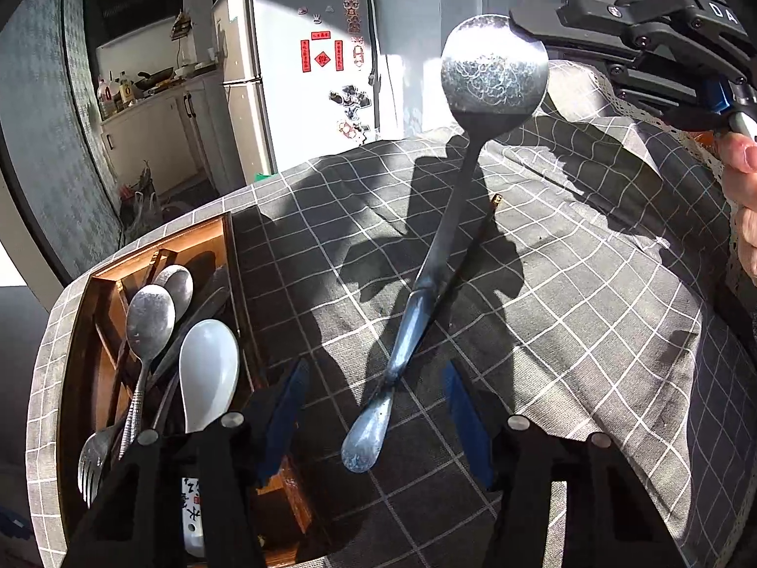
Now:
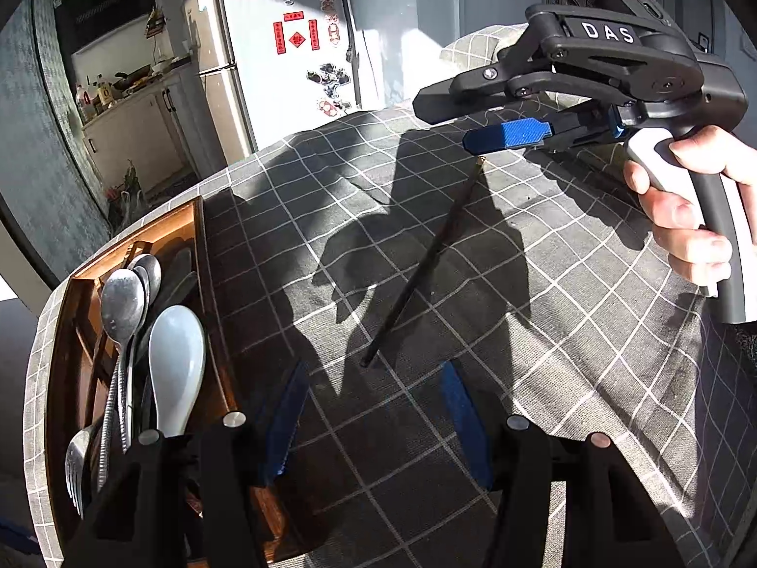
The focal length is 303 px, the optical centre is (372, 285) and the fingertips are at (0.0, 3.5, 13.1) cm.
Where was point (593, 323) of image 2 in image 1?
[592, 358]
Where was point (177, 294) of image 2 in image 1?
[208, 306]
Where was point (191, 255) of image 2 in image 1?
[225, 272]
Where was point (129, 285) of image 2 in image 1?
[161, 303]
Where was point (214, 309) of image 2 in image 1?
[248, 324]
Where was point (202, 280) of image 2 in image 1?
[235, 296]
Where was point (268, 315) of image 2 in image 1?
[297, 334]
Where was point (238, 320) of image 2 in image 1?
[267, 336]
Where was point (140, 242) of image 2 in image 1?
[165, 251]
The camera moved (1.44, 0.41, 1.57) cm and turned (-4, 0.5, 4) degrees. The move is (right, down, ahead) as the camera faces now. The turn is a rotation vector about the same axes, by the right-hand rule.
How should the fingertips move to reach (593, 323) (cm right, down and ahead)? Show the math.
Same point in image 1: (592, 358)
Lens distortion: too large to triangulate
Depth ≈ 14.9 cm
Right of the camera ≈ 13.6 cm
Down from the camera ≈ 2.4 cm
Offset = (right, down, depth) - fingertips = (13.6, 2.4, 14.9) - (0.0, 3.5, 13.1) = (13.6, -1.1, 1.8) cm
Would the fingertips close on that exact spot? no
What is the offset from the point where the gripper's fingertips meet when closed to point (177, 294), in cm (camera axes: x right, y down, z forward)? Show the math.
Same point in image 1: (208, 306)
Lens distortion: too large to triangulate
Depth ≈ 17.2 cm
Right of the camera ≈ -13.0 cm
Down from the camera ≈ 0.6 cm
Offset = (right, down, depth) - fingertips = (-13.0, 0.6, 17.2) - (0.0, 3.5, 13.1) = (-13.0, -2.9, 4.1) cm
Would the fingertips close on that exact spot? no
